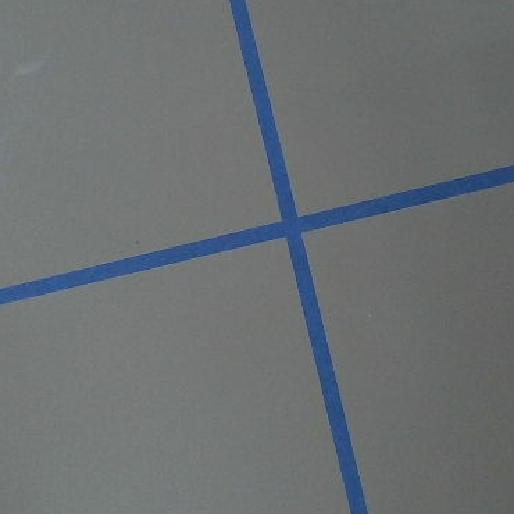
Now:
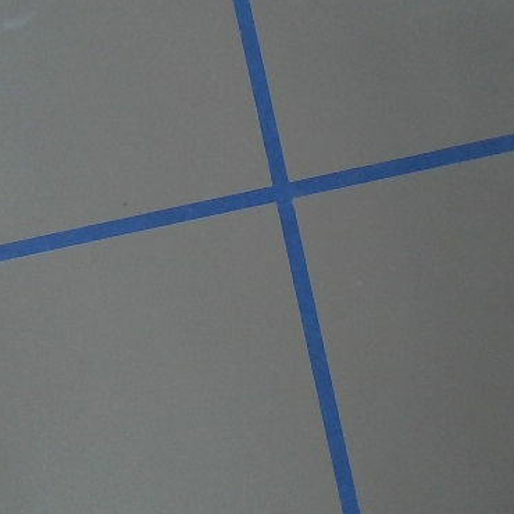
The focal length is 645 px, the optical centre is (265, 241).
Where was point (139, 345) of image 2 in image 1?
[155, 380]
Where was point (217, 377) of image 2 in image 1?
[231, 410]
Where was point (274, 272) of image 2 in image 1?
[285, 306]
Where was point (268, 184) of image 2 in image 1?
[278, 219]
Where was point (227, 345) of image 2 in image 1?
[240, 379]
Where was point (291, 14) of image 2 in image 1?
[295, 51]
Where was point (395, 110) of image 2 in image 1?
[401, 143]
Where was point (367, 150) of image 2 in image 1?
[374, 183]
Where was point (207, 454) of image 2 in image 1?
[223, 487]
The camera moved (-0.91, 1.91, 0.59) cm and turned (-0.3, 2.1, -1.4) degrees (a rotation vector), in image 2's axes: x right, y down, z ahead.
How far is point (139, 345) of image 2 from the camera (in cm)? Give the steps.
In image 1: (155, 380)
Lens distortion: small
With the camera's turn undone = (155, 380) rotated by (0.3, -2.1, 1.4) degrees = (127, 374)
Shift in y = 374 - 345 = 29 px
Pixels from centre = 374 - 241 = 133 px
Depth = (focal length × move down - pixels from centre × move ahead) / shift = (645 × 1.91 - 133 × 0.59) / 29 = (1231.95 - 78.47) / 29 = 1153.48 / 29 = 39.8 cm
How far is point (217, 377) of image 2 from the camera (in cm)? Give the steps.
In image 1: (231, 410)
Lens distortion: small
With the camera's turn undone = (231, 410) rotated by (0.3, -2.1, 1.4) degrees = (203, 406)
Shift in y = 406 - 377 = 29 px
Pixels from centre = 406 - 241 = 165 px
Depth = (focal length × move down - pixels from centre × move ahead) / shift = (645 × 1.91 - 165 × 0.59) / 29 = (1231.95 - 97.35) / 29 = 1134.6 / 29 = 39.1 cm
